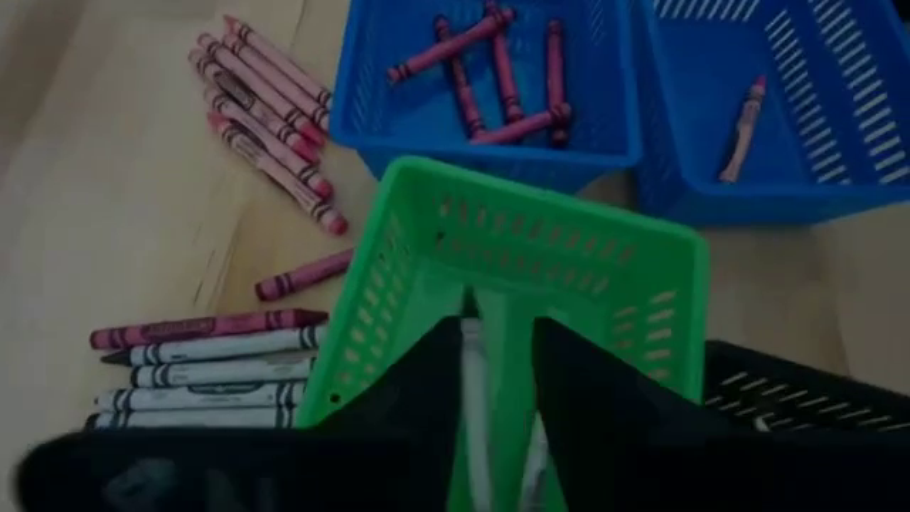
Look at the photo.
### From the camera's point of view, which way should the gripper move to reach the maroon crayon at pixel (282, 285), left or right?
left

### When the blue basket at pixel (826, 169) is dragged toward the photo's centre, which side of it trails, left or right?
right

### Does the maroon crayon at pixel (282, 285) fall inside the right half of the frame?
no

